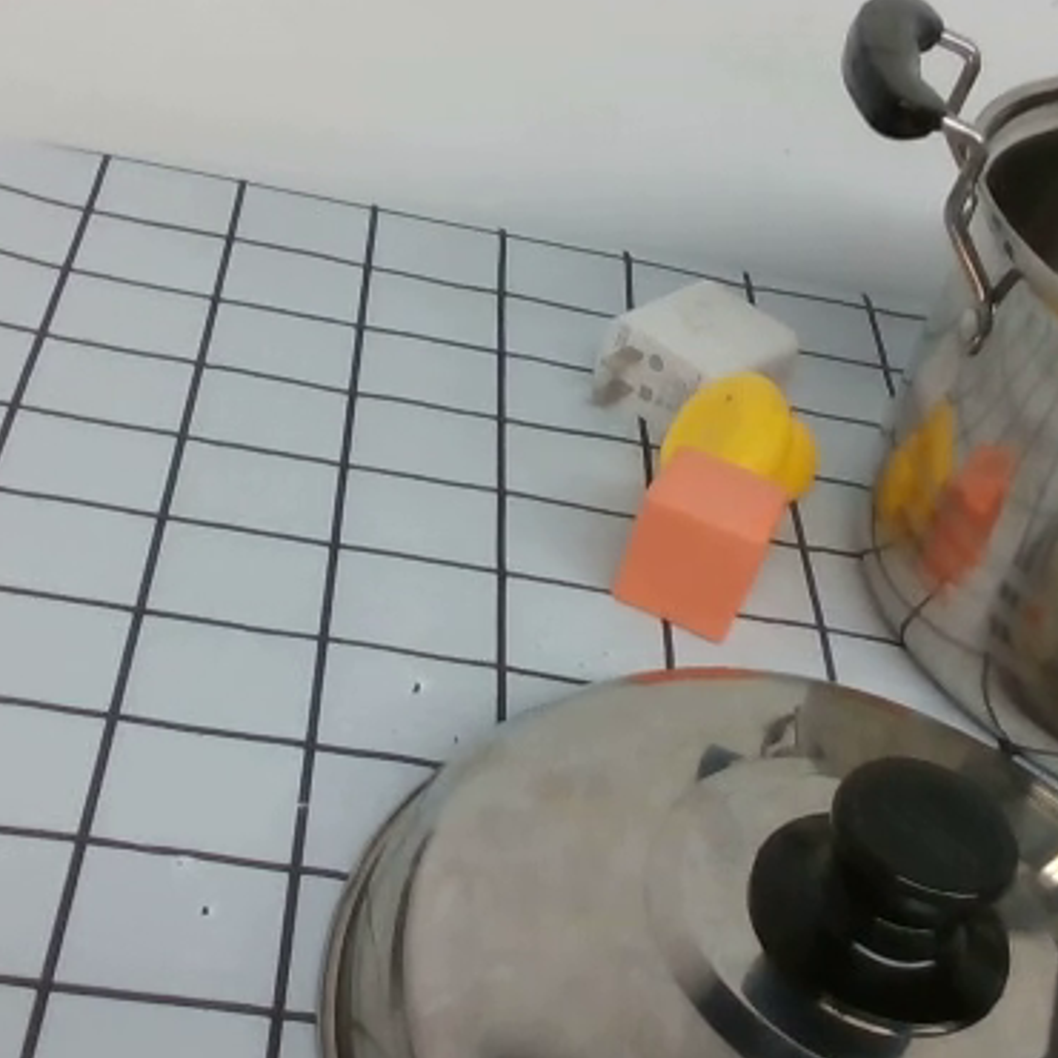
is a 0.06 m opening between the fingers too small for the black knob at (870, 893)?
=> no
Is it left or right that the lid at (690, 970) needs to move in order to be horizontally centred in the image?
=> left
If the robot picked up the lid, would it need to carry it left or right to reach the black knob?
=> right
